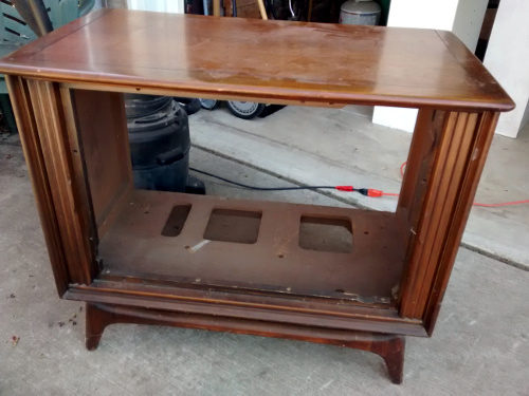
Input: In the real world, how long is the rectangular cutout hole near (233, 226)?
A. 0.15 m B. 0.30 m C. 0.08 m
Output: A. 0.15 m
Input: So how far away from us is the slatted wood side panel near (39, 178) in this picture?
A. 1.53 m B. 2.18 m
Output: A. 1.53 m
Input: The wooden shelf — how long is it?
A. 0.39 m B. 0.72 m
Output: B. 0.72 m
